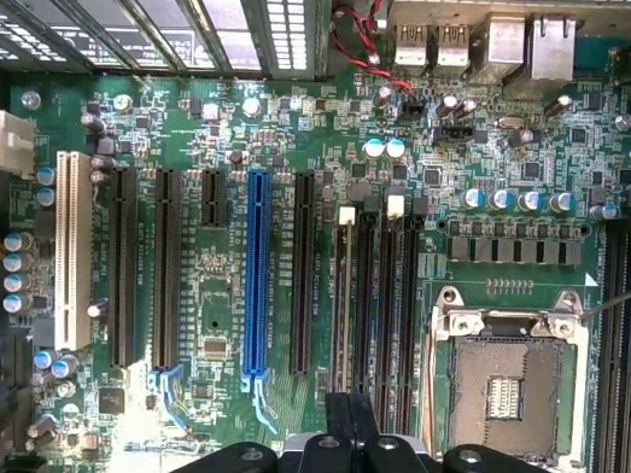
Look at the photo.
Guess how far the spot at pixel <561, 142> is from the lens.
8.7 inches.
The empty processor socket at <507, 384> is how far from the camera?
8.5 inches.
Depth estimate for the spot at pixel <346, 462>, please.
3.8 inches.
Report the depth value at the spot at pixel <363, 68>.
8.6 inches.
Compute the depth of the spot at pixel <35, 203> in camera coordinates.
8.5 inches.
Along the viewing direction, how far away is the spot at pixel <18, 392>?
7.9 inches.
